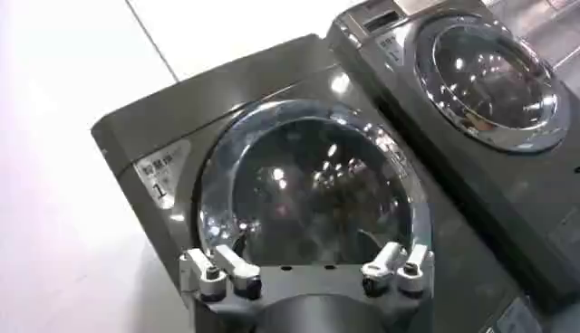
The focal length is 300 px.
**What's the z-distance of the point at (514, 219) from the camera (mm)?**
Approximately 761 mm.

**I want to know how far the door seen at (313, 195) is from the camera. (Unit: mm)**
Approximately 698 mm.

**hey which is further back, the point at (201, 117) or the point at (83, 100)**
The point at (83, 100).

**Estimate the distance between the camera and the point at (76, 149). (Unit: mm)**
Approximately 1273 mm.

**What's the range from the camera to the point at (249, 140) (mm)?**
Approximately 660 mm.

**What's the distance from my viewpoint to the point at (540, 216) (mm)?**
Approximately 785 mm.

